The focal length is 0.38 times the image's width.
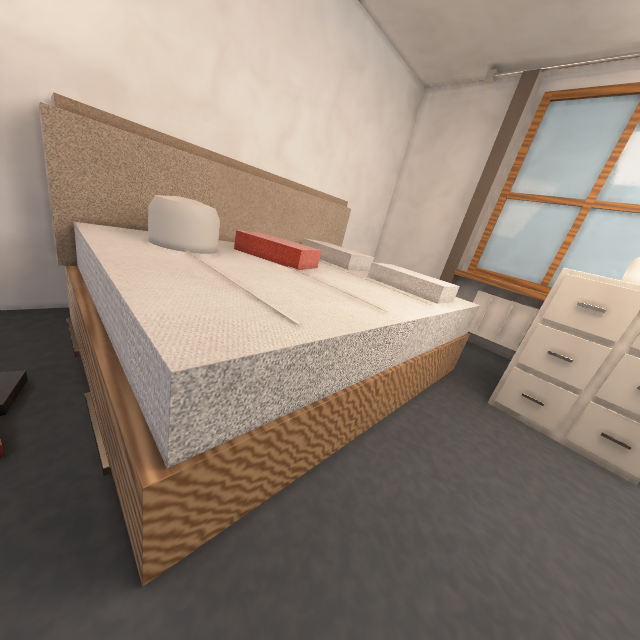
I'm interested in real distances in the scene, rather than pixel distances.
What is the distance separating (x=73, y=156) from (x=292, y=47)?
5.930 feet

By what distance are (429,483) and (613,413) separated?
1220 mm

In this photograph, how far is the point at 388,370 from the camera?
1.239 metres

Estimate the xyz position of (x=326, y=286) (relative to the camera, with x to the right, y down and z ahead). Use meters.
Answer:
(0.036, -0.183, 1.434)

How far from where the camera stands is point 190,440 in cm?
58.4

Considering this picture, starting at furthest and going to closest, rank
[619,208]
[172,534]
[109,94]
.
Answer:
[619,208], [109,94], [172,534]

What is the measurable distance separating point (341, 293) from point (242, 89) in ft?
5.901

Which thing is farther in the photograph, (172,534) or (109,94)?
(109,94)

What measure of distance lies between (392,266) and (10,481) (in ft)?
7.204

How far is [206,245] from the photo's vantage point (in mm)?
1466

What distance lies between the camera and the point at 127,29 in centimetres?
144.8

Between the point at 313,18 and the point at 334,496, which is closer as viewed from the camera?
the point at 334,496

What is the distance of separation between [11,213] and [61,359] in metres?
0.886

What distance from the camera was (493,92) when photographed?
110.01 inches

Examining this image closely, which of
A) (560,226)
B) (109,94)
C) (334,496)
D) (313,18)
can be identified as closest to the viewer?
(334,496)

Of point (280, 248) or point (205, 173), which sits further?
point (205, 173)

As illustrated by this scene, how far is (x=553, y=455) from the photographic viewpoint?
151.1 cm

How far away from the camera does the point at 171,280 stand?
0.942 metres

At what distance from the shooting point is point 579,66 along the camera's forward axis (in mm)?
2352

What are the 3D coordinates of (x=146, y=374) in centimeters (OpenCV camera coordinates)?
(-40.8, 12.8, 61.7)

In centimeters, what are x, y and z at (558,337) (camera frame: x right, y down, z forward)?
(144.1, 10.6, 158.6)

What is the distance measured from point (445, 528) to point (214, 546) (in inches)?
31.41

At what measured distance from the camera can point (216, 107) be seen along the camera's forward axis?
1.872 meters
